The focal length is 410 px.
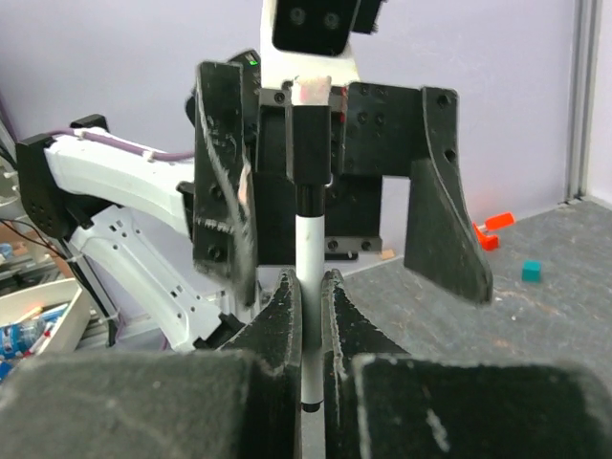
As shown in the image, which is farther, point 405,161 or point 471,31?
point 471,31

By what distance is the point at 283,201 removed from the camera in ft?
0.722

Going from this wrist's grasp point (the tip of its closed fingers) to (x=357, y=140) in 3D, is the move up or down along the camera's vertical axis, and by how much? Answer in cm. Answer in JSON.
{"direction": "up", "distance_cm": 6.6}

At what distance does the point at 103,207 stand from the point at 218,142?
0.350 meters

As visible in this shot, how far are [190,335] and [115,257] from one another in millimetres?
125

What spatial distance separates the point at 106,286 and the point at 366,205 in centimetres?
72.5

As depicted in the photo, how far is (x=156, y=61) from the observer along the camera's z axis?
2.169 ft

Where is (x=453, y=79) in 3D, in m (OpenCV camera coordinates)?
(0.272, -0.275, 0.750)

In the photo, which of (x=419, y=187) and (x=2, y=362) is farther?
(x=2, y=362)

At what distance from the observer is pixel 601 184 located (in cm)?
82.3

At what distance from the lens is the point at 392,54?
713mm

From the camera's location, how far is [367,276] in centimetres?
78.7

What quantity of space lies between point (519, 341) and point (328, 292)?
0.552m

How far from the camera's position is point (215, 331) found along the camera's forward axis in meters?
0.519

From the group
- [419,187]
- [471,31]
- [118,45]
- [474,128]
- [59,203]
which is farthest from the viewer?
[474,128]

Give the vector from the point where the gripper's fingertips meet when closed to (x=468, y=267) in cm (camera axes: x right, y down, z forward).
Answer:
(6.5, -0.1, 2.1)

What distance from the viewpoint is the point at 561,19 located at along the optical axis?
2.394 feet

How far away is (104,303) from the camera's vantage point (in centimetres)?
81.7

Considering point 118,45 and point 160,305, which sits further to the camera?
point 118,45

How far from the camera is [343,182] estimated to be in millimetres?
235

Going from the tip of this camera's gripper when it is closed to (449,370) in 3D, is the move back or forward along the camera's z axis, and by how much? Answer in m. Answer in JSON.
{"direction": "back", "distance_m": 0.116}

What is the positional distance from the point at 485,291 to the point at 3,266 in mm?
1373

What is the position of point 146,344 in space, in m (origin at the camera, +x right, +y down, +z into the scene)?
(-0.295, 0.214, 0.773)

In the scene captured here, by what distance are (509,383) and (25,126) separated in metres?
0.816

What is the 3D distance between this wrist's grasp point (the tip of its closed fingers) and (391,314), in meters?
0.565

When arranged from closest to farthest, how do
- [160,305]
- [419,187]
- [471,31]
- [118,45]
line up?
[419,187] < [160,305] < [118,45] < [471,31]

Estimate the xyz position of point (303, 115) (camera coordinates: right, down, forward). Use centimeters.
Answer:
(-0.1, -3.1, 11.3)
